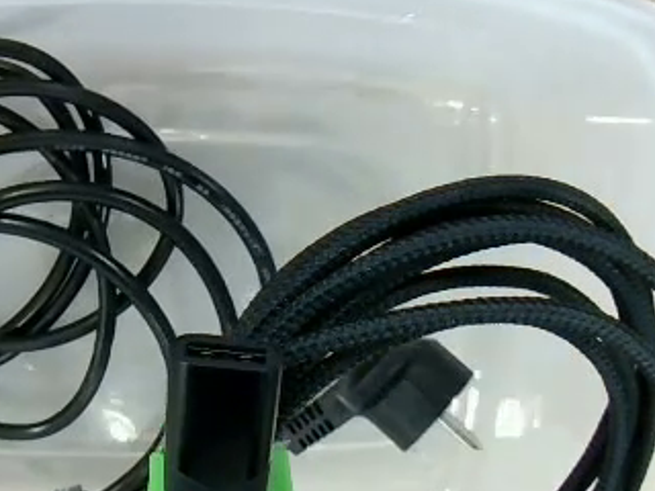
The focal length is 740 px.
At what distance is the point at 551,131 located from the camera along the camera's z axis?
24.1 cm

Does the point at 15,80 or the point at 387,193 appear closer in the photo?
the point at 15,80

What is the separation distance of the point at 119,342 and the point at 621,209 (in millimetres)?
175

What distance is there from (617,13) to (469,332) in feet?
0.484

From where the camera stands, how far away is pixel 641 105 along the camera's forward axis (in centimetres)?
18.9

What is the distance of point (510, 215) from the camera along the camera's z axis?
13.2 cm

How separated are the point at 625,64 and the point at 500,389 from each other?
0.480 feet

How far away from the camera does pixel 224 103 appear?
24.9 centimetres

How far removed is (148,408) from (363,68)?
0.471 ft

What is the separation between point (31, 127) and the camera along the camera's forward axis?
219mm

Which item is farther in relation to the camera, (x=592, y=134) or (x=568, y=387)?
(x=568, y=387)

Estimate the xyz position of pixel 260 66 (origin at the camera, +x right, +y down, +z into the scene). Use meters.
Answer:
(-0.021, -0.060, 0.243)

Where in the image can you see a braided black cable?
(570, 316)

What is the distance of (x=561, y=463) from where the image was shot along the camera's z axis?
0.817ft

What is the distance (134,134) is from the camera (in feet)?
0.736

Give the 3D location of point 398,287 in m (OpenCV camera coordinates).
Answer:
(0.013, 0.007, 0.135)

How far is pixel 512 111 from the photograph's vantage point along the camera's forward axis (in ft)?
0.848

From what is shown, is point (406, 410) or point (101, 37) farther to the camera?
point (406, 410)
